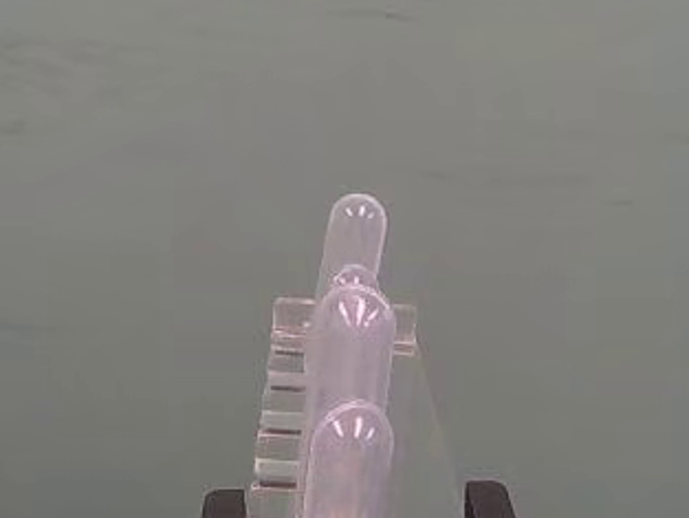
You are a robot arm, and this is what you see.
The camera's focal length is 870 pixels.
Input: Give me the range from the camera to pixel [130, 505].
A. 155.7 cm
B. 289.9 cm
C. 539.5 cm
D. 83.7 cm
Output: D.
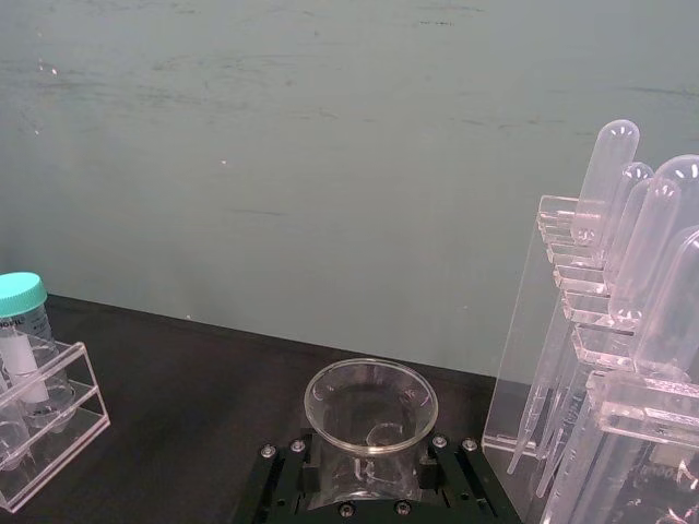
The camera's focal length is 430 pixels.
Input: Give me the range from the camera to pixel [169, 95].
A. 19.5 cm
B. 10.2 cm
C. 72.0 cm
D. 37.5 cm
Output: C.
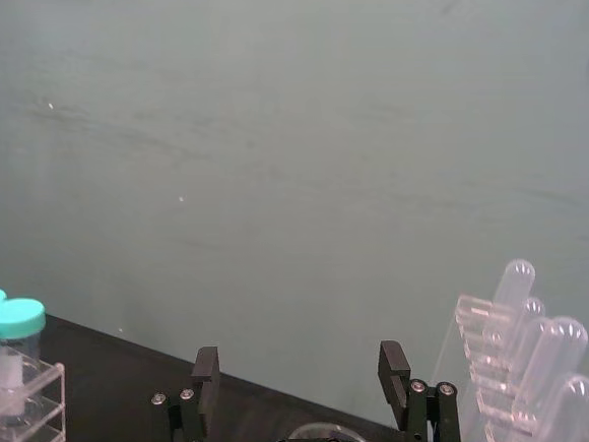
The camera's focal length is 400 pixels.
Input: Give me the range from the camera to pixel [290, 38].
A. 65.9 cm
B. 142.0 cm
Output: A.
